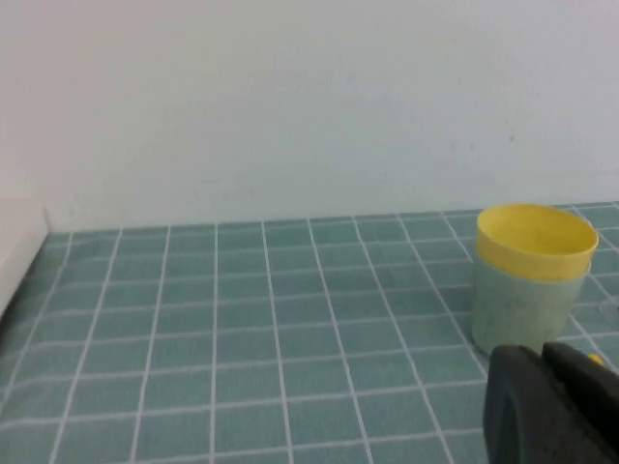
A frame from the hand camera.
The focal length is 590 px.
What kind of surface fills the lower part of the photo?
A green surface with a pale grid

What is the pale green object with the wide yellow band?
A cup

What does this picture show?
A pale green and yellow cup stands on a green gridded surface in front of a plain white wall, with part of a dark gripper at the lower right.

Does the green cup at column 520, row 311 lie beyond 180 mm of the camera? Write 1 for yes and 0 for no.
1

